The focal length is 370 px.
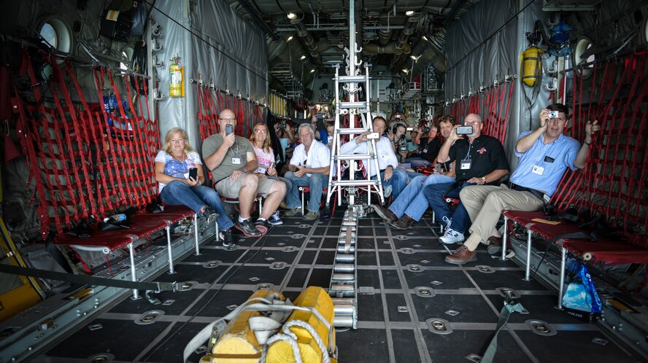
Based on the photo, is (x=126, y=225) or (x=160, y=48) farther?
(x=160, y=48)

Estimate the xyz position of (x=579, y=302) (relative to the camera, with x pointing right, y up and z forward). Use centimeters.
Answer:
(157, -75, 224)

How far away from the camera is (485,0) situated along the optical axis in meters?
5.77

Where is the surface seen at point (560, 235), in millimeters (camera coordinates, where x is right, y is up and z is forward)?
(1605, -369, 2475)

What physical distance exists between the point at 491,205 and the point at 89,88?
3910mm

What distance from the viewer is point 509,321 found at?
2252 millimetres

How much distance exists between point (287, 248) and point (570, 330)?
250 centimetres

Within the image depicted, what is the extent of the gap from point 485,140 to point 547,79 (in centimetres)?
119

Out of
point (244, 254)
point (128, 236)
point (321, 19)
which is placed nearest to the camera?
point (128, 236)

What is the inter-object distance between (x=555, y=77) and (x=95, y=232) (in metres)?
5.04

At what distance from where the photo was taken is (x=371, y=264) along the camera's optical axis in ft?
10.9

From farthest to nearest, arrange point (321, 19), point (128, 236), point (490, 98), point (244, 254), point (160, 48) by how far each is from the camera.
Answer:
1. point (321, 19)
2. point (490, 98)
3. point (160, 48)
4. point (244, 254)
5. point (128, 236)

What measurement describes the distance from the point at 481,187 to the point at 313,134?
2.87 metres

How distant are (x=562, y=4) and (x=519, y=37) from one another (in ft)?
2.32

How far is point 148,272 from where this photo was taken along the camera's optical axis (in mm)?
3039

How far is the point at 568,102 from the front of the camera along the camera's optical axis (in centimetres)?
412

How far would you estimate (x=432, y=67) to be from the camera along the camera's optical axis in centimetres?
1063

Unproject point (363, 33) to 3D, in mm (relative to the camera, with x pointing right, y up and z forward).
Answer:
(1031, 3921, 9641)

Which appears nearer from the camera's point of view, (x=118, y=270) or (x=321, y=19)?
(x=118, y=270)

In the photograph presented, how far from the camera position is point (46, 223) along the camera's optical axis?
2711mm

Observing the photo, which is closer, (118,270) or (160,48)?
(118,270)

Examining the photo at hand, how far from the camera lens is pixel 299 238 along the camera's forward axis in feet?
13.8

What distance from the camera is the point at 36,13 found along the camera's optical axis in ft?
9.32
